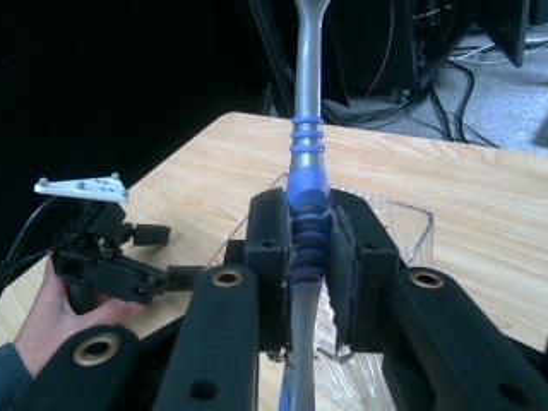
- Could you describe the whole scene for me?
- A black gripper holds a blue and grey toothbrush-like object upright over a clear container on a light wooden table. On the left, a person's hand is next to another black device with a white plate on it. Behind the table there are dark equipment and black cables on a grey floor.
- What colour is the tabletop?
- Light wood brown
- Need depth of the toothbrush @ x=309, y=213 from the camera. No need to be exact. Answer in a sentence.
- The estimated depth of the toothbrush @ x=309, y=213 from the camera is 99 mm.
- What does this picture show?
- It shows a close view of black gripper jaws clasping a slim blue and grey handled item above a wooden table.
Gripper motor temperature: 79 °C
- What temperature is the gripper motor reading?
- 79 °C
